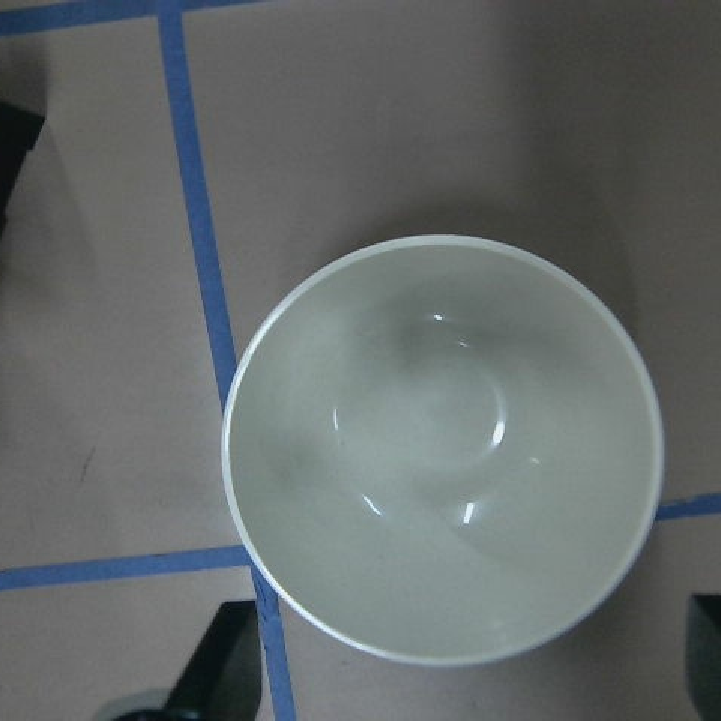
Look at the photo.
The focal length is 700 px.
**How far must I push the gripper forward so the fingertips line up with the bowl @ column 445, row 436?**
Approximately 15.1 cm

